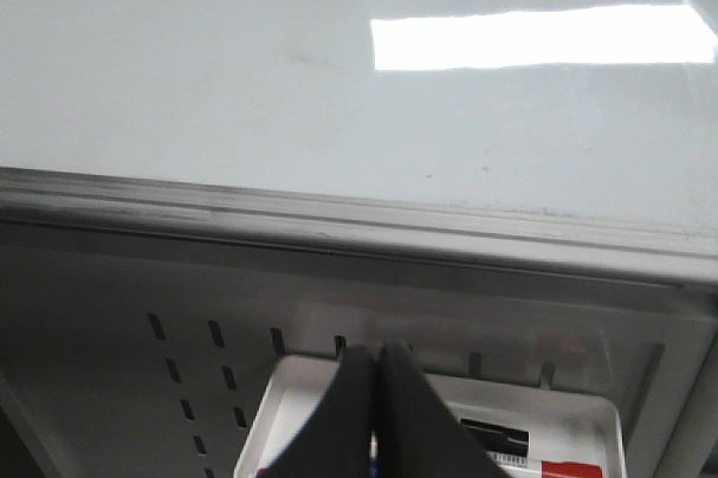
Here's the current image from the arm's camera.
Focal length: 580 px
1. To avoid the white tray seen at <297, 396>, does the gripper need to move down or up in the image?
up
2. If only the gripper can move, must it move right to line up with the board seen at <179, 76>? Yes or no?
no
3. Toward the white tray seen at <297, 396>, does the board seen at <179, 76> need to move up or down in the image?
down
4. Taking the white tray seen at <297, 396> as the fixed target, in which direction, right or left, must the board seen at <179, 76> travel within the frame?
right
